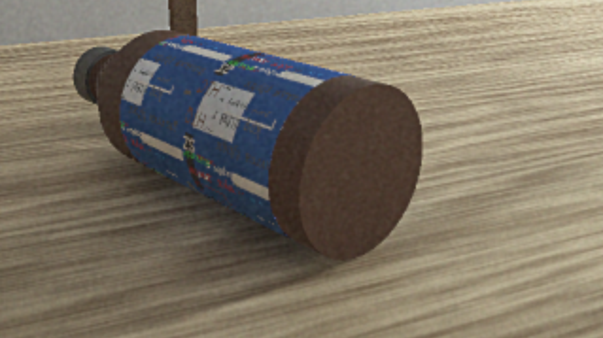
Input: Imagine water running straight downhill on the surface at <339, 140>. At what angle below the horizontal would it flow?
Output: about 90°
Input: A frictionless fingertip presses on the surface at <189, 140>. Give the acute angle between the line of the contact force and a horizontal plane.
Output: about 7°
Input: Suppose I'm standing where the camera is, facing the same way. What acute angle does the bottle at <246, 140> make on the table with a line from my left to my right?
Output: about 47°
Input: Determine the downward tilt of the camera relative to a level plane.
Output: about 22°
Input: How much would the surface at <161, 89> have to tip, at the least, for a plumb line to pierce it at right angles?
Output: about 56°
